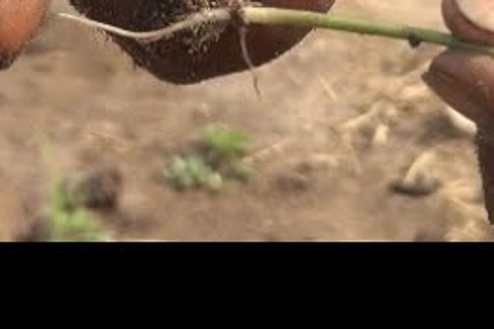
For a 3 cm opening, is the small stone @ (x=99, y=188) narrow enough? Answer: Yes
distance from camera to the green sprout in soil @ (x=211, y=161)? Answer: 73.4 cm
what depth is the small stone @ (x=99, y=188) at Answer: 70.9 cm
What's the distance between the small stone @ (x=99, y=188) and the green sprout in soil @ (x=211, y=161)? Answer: 4.6 cm
